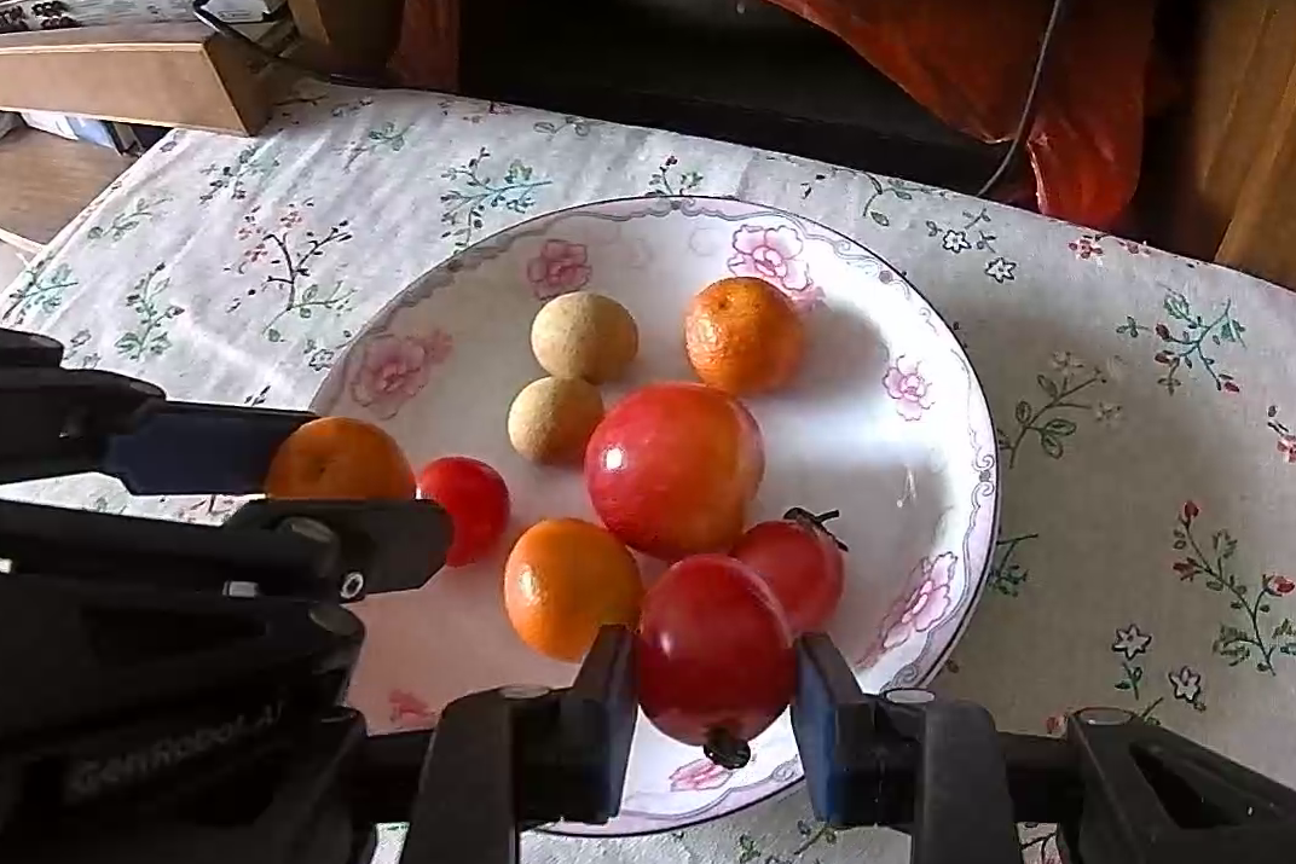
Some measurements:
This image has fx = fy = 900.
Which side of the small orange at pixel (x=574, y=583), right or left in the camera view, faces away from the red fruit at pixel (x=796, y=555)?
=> Left.
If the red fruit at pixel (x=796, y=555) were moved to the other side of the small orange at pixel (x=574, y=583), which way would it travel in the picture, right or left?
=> Left.
